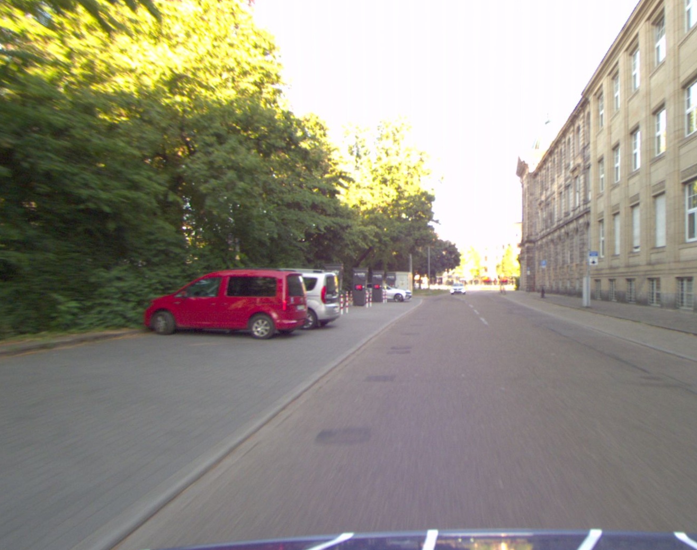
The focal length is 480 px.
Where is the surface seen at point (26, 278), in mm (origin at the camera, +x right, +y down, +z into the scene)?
(-6714, 112, 11849)

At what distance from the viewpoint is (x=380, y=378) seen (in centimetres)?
844

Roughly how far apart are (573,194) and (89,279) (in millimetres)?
37279

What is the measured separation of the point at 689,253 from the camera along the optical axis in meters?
18.3

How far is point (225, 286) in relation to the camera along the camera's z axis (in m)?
13.3

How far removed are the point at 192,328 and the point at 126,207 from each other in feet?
11.8

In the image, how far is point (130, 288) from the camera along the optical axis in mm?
14723

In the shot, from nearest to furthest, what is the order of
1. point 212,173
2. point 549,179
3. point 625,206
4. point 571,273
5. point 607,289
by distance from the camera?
1. point 212,173
2. point 625,206
3. point 607,289
4. point 571,273
5. point 549,179

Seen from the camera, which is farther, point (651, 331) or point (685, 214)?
point (685, 214)

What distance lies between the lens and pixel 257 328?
42.6ft

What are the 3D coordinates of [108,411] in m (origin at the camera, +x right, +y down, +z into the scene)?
(-2.91, 1.73, 6.67)

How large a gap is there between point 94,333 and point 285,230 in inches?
562

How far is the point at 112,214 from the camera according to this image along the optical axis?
13190mm

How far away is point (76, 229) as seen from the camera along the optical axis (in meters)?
13.1

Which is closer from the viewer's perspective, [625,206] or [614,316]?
[614,316]

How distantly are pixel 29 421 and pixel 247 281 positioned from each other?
7132 millimetres

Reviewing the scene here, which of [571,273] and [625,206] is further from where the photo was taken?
[571,273]

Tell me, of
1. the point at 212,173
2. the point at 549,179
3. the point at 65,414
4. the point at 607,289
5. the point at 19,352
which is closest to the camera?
the point at 65,414

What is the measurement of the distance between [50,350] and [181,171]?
6.13 m

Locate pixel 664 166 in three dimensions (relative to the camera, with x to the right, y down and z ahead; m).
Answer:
(15.19, -5.21, 20.82)

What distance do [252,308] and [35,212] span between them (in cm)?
513

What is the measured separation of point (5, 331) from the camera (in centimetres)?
1125

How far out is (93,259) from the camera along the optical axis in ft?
45.5
